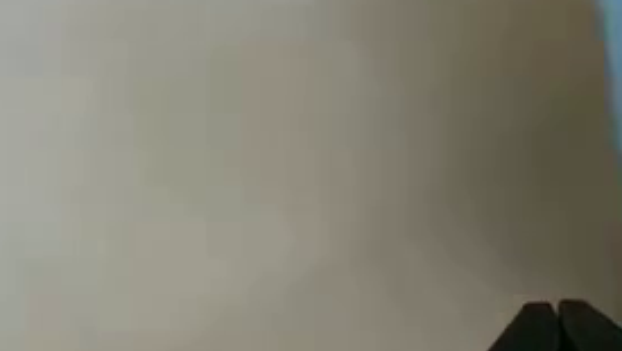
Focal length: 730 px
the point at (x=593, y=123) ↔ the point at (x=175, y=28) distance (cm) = 6.2
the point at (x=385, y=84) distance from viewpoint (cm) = 10.7
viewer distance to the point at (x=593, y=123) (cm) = 10.6
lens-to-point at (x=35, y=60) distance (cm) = 11.2
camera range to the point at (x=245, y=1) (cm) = 10.5
